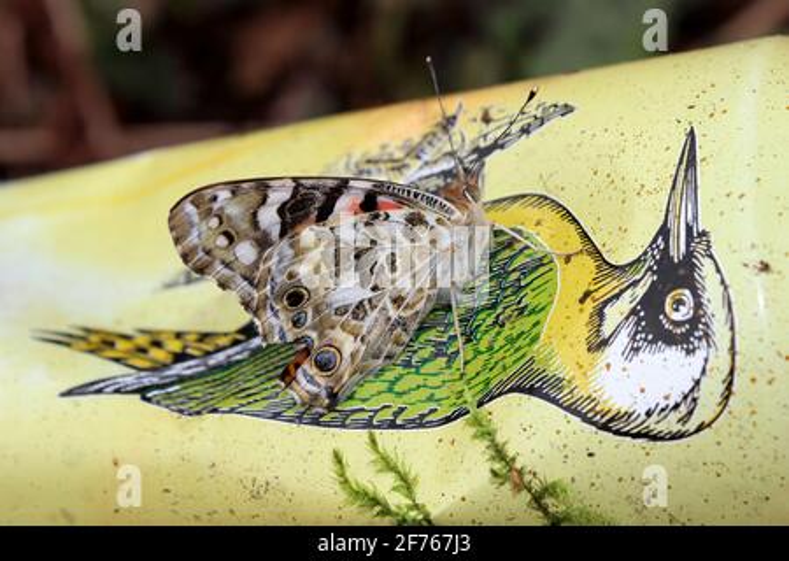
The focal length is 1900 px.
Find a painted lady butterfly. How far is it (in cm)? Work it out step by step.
Position in the image: (339, 262)
Opposite edges: (191, 269), (525, 241)
Size in pixels = √((525 − 191)² + (269 − 241)²) = 335 px
Real size ≈ 3.2 cm
Depth = focal length × real size ÷ size in pixels = 1900 × 3.2 ÷ 335 = 18.1 cm
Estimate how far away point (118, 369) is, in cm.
19.4
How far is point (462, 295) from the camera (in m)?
0.18
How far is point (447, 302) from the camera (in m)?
0.18
